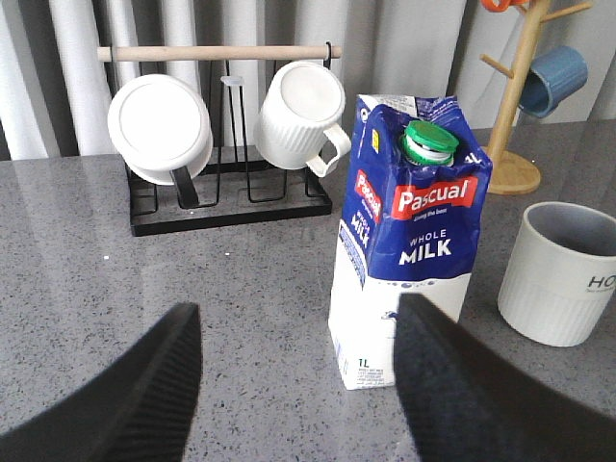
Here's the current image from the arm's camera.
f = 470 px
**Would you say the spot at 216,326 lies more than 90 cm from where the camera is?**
No

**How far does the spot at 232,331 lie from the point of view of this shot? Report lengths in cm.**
39.4 cm

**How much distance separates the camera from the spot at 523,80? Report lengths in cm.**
58.9 cm

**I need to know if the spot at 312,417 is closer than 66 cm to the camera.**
Yes

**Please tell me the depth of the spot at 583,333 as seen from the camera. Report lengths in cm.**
38.9 cm

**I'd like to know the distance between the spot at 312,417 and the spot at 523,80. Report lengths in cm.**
47.7 cm

